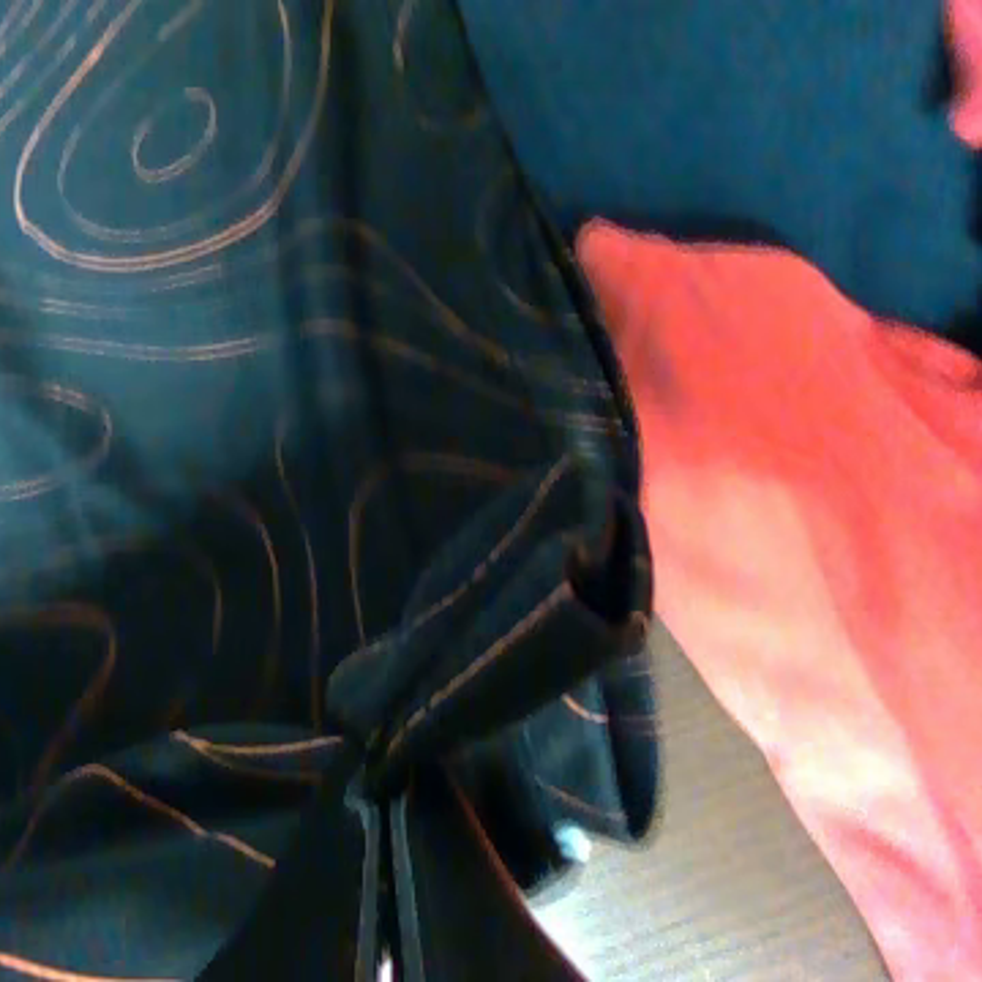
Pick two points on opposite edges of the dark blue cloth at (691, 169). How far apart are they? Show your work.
Physical size ≈ 9.8 cm
Edges: (525, 169), (980, 169)
Size in pixels = 980 - 525 = 455 px
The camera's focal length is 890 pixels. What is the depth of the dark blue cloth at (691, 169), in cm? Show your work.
Distance = focal length × physical size / size in pixels = 890 × 9.8 / 455 = 19.2 cm
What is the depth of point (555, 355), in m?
0.21
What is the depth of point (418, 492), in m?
0.22
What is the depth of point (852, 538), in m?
0.18
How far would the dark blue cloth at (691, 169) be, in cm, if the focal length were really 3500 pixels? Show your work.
Distance = focal length × physical size / size in pixels = 3500 × 9.8 / 455 = 75.4 cm
